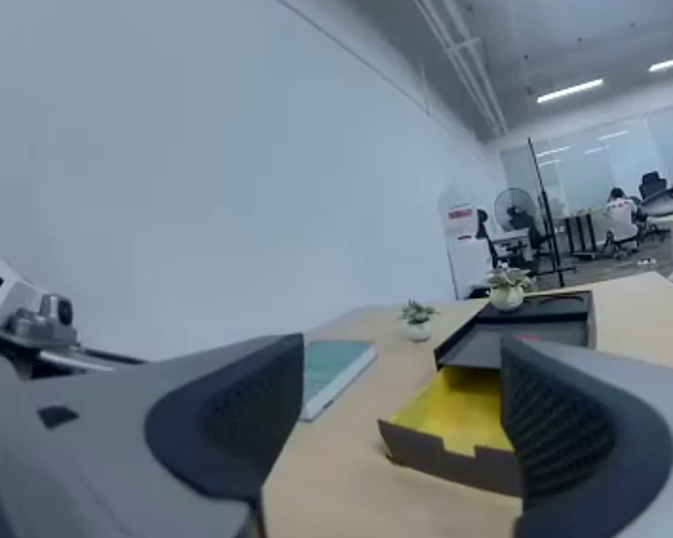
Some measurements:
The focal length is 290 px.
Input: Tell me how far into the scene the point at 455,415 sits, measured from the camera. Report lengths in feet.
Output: 1.2
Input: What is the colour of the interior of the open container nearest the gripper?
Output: The interior of the container is yellow.
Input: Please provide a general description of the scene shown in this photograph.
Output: The photograph shows a light wooden table beside a plain wall, viewed from between the two jaws of a gripper. On the table are a book, an open box and small potted plants. An office area with a standing fan, chairs and a seated person is visible in the background.
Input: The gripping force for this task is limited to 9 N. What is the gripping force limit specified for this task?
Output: The gripping force limit is 9 N.
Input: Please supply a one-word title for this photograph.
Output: Workspace
